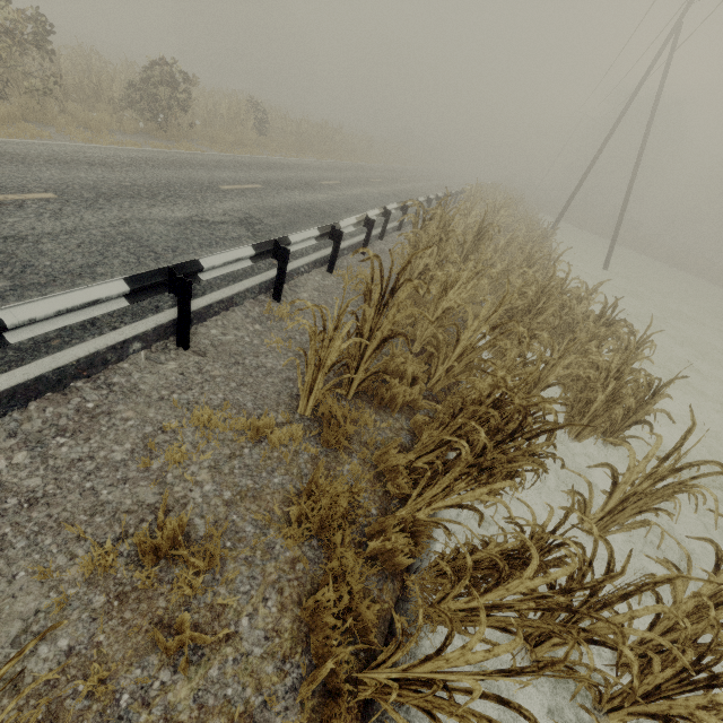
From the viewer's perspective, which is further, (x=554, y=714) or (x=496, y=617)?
(x=554, y=714)

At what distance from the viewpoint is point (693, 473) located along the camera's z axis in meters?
6.57

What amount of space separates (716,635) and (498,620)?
1.30m

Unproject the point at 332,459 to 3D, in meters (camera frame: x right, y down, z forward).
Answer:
(-0.29, 0.99, 3.67)

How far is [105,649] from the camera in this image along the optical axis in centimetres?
207

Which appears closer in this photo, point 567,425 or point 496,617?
point 496,617

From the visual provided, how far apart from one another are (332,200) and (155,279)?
9.87 metres

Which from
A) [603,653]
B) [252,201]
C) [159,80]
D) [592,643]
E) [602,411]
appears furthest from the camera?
[159,80]

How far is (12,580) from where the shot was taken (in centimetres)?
219

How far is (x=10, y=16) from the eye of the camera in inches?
369

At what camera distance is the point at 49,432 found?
3.00m

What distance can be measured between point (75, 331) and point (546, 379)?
6136 millimetres

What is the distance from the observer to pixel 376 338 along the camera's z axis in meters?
3.97

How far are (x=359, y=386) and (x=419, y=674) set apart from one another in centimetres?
275

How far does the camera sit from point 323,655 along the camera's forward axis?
7.43ft

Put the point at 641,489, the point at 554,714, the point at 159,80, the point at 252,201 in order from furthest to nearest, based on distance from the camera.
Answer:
the point at 159,80
the point at 252,201
the point at 641,489
the point at 554,714

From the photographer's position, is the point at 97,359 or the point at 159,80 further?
the point at 159,80

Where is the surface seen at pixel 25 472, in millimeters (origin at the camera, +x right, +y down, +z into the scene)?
(-2509, 831, 2699)

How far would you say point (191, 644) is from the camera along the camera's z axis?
2117mm

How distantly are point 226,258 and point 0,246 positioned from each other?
2721mm

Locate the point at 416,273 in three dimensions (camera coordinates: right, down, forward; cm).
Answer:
(104, -166, 687)

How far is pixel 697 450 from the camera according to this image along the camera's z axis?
7.41 metres
